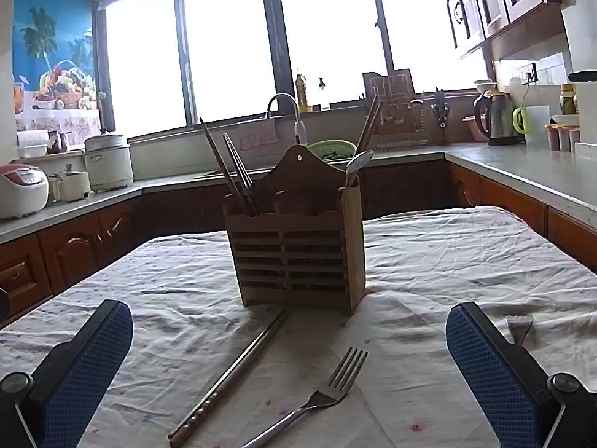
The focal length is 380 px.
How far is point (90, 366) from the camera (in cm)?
7.9
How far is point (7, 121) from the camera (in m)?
1.52
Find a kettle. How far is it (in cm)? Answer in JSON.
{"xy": [492, 110], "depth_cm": 146.3}
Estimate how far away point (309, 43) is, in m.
2.26
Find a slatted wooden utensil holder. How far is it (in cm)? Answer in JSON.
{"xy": [297, 254], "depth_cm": 41.0}
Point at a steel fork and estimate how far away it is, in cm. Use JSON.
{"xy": [338, 385], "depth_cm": 27.3}
